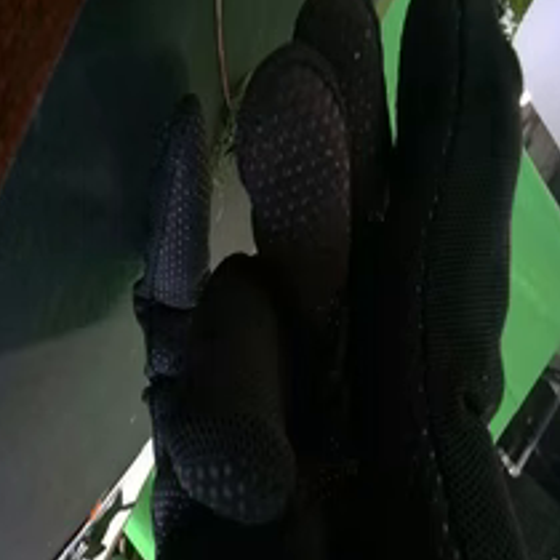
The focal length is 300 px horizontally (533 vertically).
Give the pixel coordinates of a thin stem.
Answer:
(222, 46)

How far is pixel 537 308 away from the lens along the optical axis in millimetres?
1267

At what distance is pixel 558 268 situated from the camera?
124.2cm

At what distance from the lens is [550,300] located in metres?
1.258

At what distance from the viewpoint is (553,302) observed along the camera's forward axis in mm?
1258
